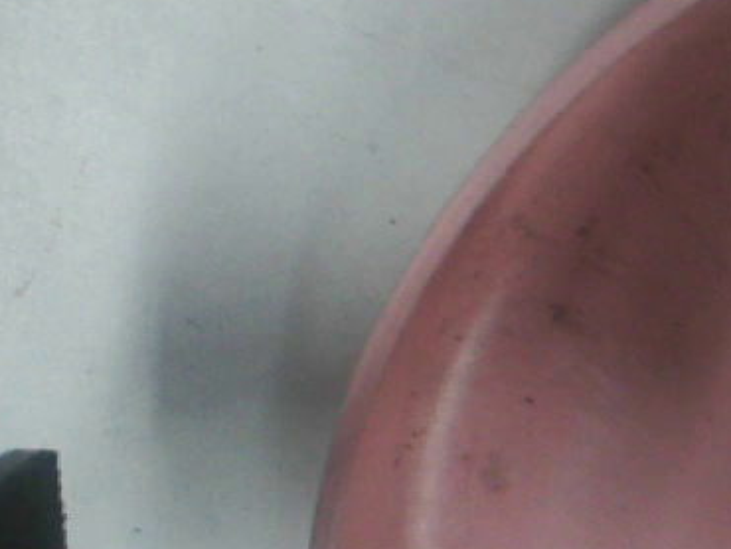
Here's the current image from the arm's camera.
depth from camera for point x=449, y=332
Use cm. 13.7 centimeters, roughly.
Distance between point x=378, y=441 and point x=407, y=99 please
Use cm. Around 4.8 centimeters.
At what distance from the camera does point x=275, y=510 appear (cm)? 15.3 centimeters, roughly.
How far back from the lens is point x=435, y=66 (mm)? The depth is 135 millimeters.
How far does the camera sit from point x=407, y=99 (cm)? I'd say 13.7 centimeters.
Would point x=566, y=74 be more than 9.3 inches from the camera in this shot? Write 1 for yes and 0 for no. 0
